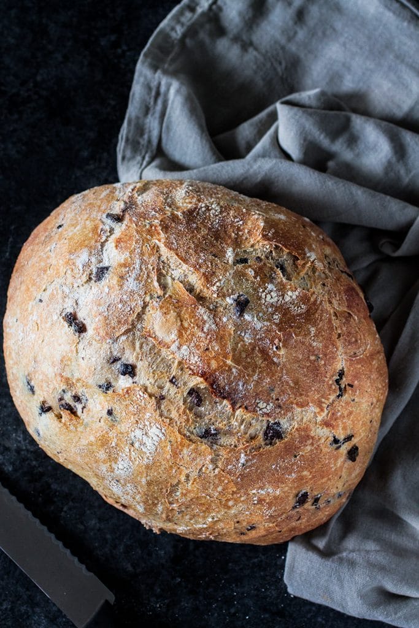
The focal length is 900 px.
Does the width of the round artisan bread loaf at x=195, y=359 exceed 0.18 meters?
yes
